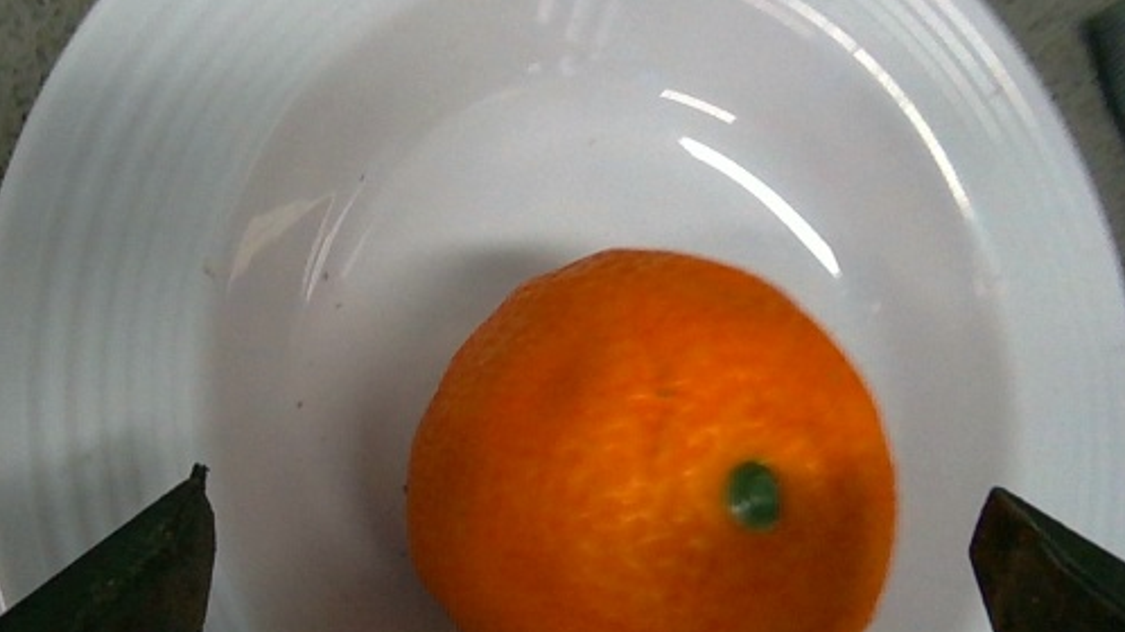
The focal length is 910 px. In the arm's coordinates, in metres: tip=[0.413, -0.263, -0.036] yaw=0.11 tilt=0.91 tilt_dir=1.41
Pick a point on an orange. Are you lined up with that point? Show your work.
Orange: pixel (649, 481)
Where the gripper would land if lowered vertically: (561, 528)
Error right in the image ≈ 0.009 m
Error up in the image ≈ 0.006 m
Image right, in the arm's axes = (cos(yaw), sin(yaw)) = (cos(0.11), sin(0.11)) = (0.994, 0.110)
Image up, in the arm's axes = (-sin(yaw), cos(yaw)) = (-0.110, 0.994)
Move = error right × image right + error up × image up = 0.009 × (0.994, 0.110) + 0.006 × (-0.110, 0.994) = (0.008, 0.007) m
Goal = tip + move = (0.413, -0.263) + (0.008, 0.007) = (0.421, -0.256) m
Length of the move = √(0.008² + 0.007²) = 0.011 m
Lined up (within 0.02 m)? 0.011 < 0.02, so yes
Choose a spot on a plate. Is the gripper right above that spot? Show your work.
Plate: pixel (452, 48)
Where the gripper would land if lowered vertically: (561, 528)
Error right in the image ≈ -0.008 m
Error up in the image ≈ 0.090 m
Image right, in the arm's axes = (cos(yaw), sin(yaw)) = (cos(0.11), sin(0.11)) = (0.994, 0.110)
Image up, in the arm's axes = (-sin(yaw), cos(yaw)) = (-0.110, 0.994)
Move = error right × image right + error up × image up = -0.008 × (0.994, 0.110) + 0.090 × (-0.110, 0.994) = (-0.018, 0.089) m
Goal = tip + move = (0.413, -0.263) + (-0.018, 0.089) = (0.395, -0.174) m
Length of the move = √((-0.018)² + 0.089²) = 0.091 m
Lined up (within 0.02 m)? 0.091 ≥ 0.02, so no
